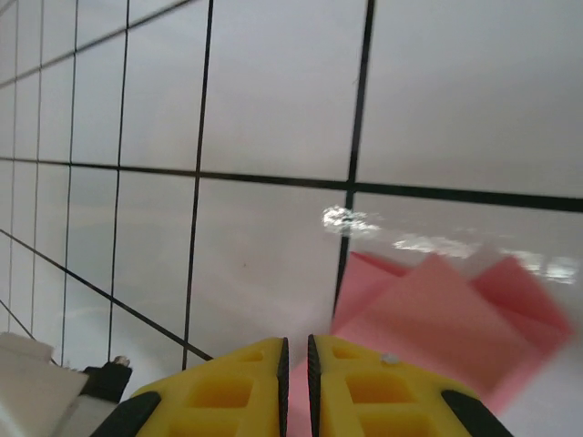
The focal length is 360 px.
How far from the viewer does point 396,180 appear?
127 millimetres

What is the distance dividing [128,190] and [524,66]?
0.785ft

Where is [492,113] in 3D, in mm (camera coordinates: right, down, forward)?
(60, -33, 107)

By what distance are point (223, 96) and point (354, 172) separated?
0.09 m

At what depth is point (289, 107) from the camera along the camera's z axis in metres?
0.16

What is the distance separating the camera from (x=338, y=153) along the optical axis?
0.467 ft

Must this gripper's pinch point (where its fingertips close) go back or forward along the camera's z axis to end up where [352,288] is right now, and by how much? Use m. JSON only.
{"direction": "forward", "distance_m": 0.046}

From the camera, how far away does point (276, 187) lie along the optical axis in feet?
0.54

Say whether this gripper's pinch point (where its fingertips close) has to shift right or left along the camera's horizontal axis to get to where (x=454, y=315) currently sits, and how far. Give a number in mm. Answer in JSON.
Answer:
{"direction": "right", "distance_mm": 50}

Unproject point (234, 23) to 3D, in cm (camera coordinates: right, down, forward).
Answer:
(-2.9, -10.1, 18.2)

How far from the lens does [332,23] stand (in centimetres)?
14.3

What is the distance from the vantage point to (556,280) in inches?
3.83

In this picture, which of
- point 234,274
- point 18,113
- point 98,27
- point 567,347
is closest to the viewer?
point 567,347

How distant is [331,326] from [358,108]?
0.09m

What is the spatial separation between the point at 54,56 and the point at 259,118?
0.31m

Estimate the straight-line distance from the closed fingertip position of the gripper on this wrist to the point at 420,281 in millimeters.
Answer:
52

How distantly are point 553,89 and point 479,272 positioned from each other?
5.5 cm

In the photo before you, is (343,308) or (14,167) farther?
(14,167)

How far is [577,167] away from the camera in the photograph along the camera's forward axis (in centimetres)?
9.4

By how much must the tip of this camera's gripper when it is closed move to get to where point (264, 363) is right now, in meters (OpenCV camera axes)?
(-0.008, -0.005, -0.019)

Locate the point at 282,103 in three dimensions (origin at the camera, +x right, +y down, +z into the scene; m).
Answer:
(-0.004, -0.053, 0.161)

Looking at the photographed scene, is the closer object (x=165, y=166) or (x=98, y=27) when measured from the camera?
(x=165, y=166)

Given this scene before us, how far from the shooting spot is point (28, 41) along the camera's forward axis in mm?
411

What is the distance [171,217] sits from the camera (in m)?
0.22

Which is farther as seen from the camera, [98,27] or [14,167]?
[14,167]

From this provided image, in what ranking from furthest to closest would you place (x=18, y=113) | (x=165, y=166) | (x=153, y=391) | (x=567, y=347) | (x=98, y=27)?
(x=18, y=113) > (x=98, y=27) > (x=165, y=166) > (x=567, y=347) > (x=153, y=391)

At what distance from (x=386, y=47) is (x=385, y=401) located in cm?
11.5
